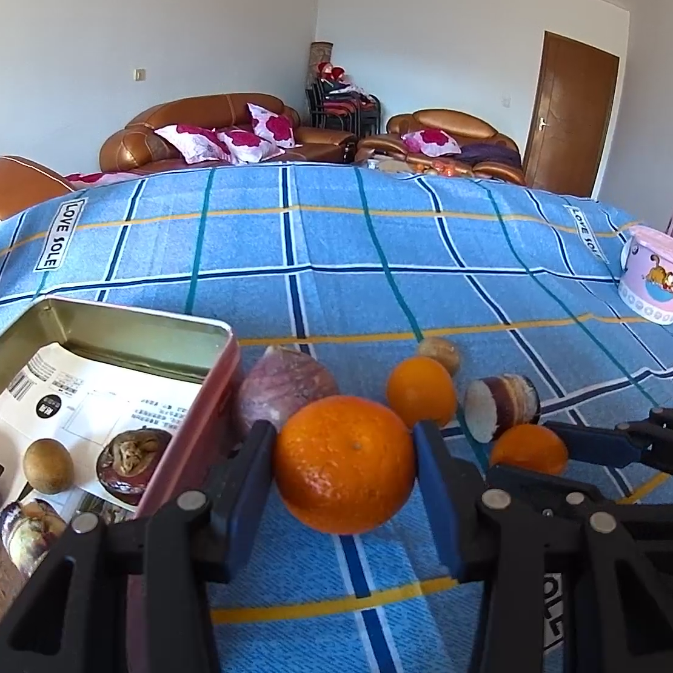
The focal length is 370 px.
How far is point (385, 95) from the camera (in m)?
3.521
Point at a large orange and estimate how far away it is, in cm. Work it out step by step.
Position in the image: (346, 452)
Endpoints: (273, 464), (415, 464)
Size in the image = 415 - 273 = 142 px
True size ≈ 4.2 cm
Depth = focal length · true size / size in the image = 370 · 4.2 / 142 = 10.9 cm
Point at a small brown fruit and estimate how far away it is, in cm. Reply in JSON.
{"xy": [50, 469], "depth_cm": 11.8}
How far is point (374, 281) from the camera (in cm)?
29.0
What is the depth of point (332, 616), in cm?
10.9
